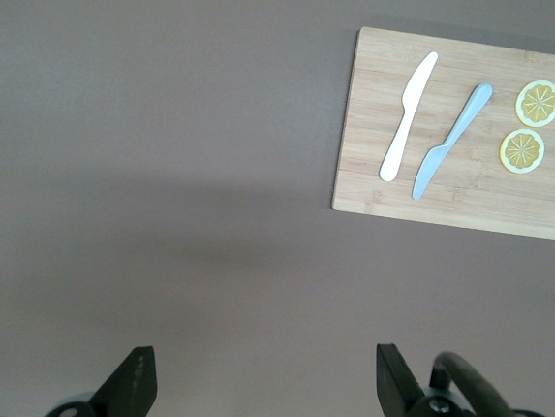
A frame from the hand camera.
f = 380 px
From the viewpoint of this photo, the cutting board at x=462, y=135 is 49.0 cm away.
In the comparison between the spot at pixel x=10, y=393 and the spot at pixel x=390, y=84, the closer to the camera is the spot at pixel x=390, y=84.
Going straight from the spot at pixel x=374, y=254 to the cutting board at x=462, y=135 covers 20.0 cm.
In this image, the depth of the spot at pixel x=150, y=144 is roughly 51.8 cm.
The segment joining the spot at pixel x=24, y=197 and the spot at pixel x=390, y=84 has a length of 52.6 cm.
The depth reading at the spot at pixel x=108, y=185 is 52.8 cm.
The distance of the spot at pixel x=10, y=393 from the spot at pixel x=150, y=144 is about 44.5 cm.
